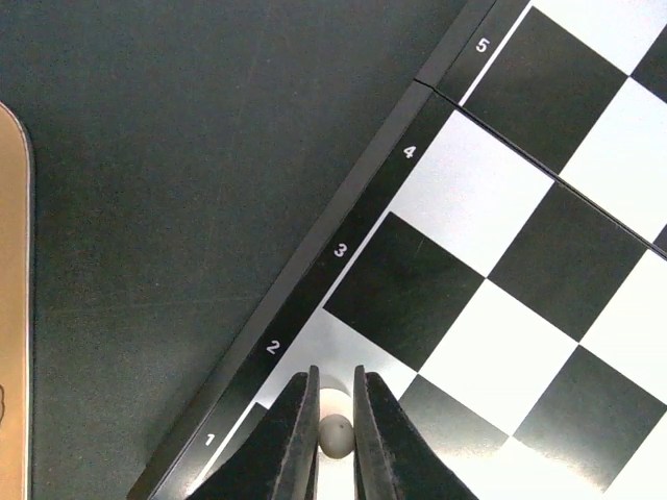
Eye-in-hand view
what's the side-to-side gap from the fingers to the board located at (x=483, y=265)
1.5 in right
Along the approach vector, what's the offset from the TCP to the board located at (x=483, y=265)?
about 1.0 in
Vertical offset of the board located at (x=483, y=265) w.r.t. gripper axis, gripper frame.
0.8 in up
